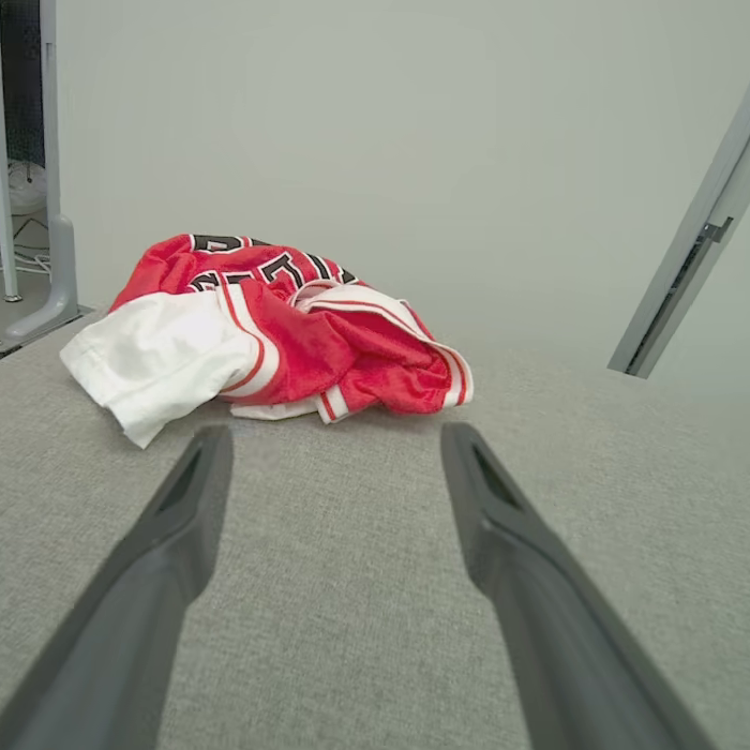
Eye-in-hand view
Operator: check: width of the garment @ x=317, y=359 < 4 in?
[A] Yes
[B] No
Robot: B
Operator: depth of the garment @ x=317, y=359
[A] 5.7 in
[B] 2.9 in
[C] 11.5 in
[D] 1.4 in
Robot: C
